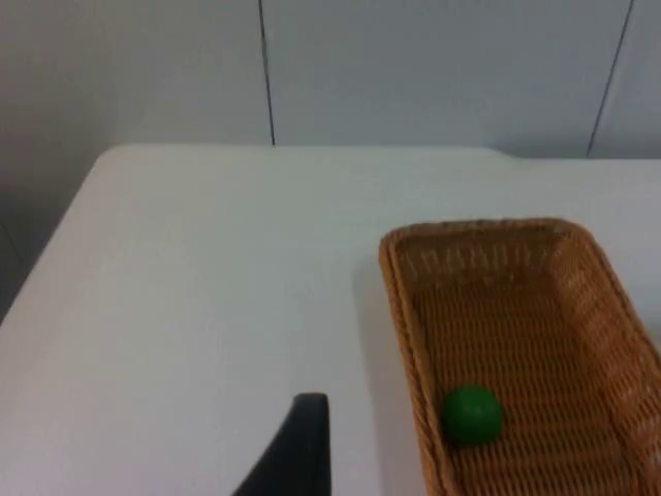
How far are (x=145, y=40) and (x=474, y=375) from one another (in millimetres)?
542

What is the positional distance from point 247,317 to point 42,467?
20.4cm

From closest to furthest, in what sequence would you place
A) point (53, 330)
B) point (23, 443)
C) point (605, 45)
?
point (23, 443)
point (53, 330)
point (605, 45)

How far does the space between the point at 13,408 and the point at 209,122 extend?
1.467 ft

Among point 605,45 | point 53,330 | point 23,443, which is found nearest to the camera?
point 23,443

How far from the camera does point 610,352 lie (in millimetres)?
514

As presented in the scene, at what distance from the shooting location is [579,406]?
19.75 inches

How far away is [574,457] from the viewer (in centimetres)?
46.7

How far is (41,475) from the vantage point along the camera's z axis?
46.4 cm

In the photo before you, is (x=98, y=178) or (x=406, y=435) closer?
(x=406, y=435)

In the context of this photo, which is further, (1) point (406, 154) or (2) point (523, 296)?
(1) point (406, 154)

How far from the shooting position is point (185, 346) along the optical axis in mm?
562

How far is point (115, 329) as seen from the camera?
58.0 centimetres

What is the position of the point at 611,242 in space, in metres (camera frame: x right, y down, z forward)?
(0.294, -0.018, 0.677)

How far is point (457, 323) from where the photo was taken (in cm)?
57.2

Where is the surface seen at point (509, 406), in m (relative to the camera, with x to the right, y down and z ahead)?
(0.138, 0.116, 0.502)

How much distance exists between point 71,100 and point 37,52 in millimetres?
70

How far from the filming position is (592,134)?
0.816 meters

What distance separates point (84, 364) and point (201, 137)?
39.3cm

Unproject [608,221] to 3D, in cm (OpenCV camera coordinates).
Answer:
(30.3, -4.2, 70.5)

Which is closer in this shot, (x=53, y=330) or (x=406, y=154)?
(x=53, y=330)

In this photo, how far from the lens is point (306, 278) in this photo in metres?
0.632

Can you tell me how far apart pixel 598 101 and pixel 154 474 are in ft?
2.155
